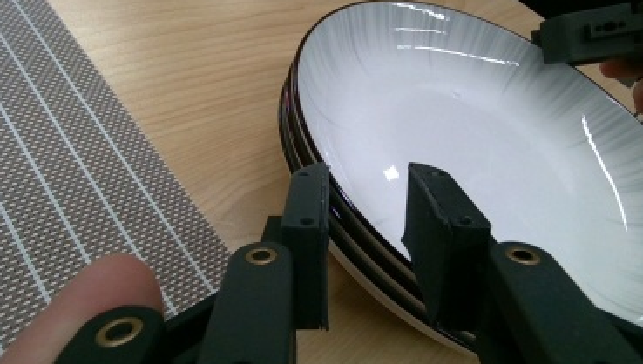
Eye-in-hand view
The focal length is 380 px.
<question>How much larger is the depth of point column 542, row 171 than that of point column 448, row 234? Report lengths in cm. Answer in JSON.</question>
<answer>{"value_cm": 12.8}</answer>
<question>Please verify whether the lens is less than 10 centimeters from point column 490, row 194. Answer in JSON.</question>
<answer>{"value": false}</answer>
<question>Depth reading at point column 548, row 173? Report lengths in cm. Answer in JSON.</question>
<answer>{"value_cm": 19.9}</answer>
